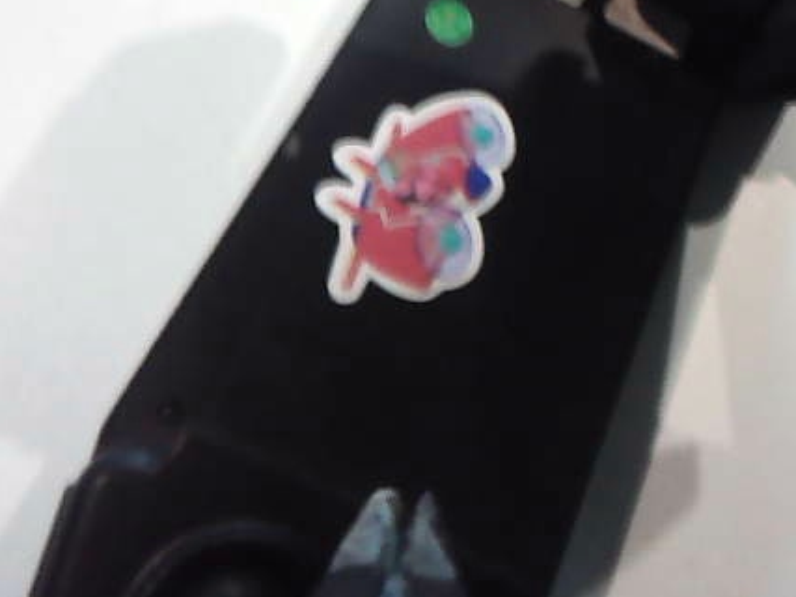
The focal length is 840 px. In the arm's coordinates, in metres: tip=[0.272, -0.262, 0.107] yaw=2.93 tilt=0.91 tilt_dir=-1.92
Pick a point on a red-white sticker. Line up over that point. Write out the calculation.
Red-white sticker: pixel (418, 187)
Where the gripper would land: (362, 537)
Error right in the image ≈ 0.004 m
Error up in the image ≈ 0.062 m
Image right, in the arm's axes = (cos(yaw), sin(yaw)) = (cos(2.93), sin(2.93)) = (-0.978, 0.210)
Image up, in the arm's axes = (-sin(yaw), cos(yaw)) = (-0.210, -0.978)
Move = error right · image right + error up · image up = 0.004 · (-0.978, 0.210) + 0.062 · (-0.210, -0.978) = (-0.017, -0.060) m
Target = tip + move = (0.272, -0.262) + (-0.017, -0.060) = (0.255, -0.322) m
Distance to move = √((-0.017)² + (-0.060)²) = 0.062 m
Lined up before moving (within 0.02 m)? 0.062 ≥ 0.02, so no
